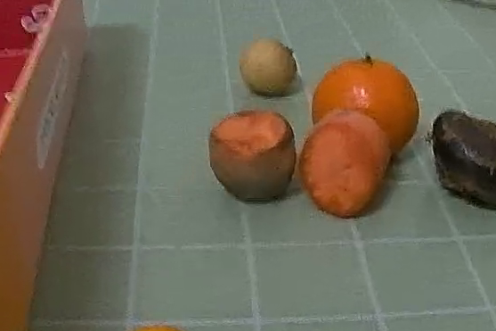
(1) Is the small tan fruit at pixel (268, 65) found to the left or right of the dark brown fruit at pixel (481, 161) in this wrist-cam image?
Solution: left
(2) Is the small tan fruit at pixel (268, 65) too wide to fit in the gripper, which opens to 1.1 cm? (Y/N)
Solution: Y
(3) Which direction on screen, down or up, brings the dark brown fruit at pixel (481, 161) to the small tan fruit at pixel (268, 65)?
Solution: up
